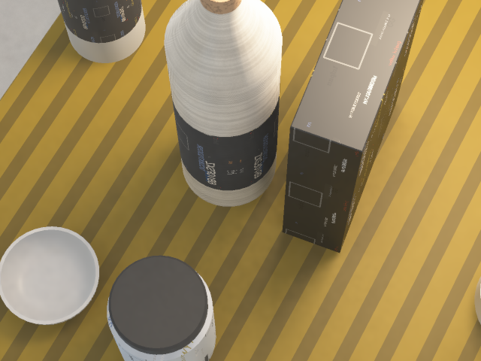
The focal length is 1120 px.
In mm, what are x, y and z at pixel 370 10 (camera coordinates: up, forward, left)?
(128, 851, -98)

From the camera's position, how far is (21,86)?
3.562 ft

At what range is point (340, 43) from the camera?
84.1 cm

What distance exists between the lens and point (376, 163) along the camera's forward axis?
105.1cm

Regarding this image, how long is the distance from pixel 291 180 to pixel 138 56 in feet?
0.874

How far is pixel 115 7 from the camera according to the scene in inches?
39.75

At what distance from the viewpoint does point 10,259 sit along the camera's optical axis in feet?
3.284

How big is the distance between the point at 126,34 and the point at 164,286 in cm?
28.4

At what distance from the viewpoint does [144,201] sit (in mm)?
1039

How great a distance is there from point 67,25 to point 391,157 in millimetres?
330

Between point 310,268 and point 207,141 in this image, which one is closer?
point 207,141

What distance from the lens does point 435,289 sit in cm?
100.4

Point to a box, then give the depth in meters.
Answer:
(346, 116), 0.818 meters

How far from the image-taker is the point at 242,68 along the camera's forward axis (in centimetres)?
81.1

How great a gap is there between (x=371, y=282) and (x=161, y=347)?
22.8cm

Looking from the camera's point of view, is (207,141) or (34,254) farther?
(34,254)

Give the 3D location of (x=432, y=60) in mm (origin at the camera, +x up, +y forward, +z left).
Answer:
(116, 1092, -186)

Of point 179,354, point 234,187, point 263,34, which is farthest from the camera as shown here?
point 234,187
